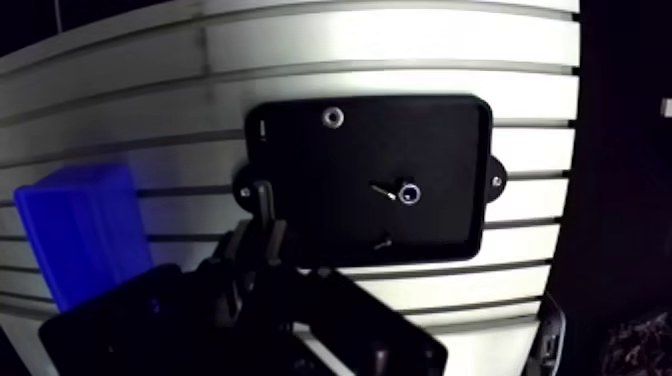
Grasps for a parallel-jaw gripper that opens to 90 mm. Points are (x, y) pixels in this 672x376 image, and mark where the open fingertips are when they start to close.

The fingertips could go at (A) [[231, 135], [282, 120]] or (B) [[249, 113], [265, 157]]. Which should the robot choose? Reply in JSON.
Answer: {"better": "A", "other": "slips"}

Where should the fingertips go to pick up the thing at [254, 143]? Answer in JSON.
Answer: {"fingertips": [[234, 137], [280, 134]]}

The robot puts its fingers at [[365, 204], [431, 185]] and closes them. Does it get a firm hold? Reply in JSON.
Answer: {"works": true}

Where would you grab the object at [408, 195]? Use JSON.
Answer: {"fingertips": [[399, 170], [409, 207]]}

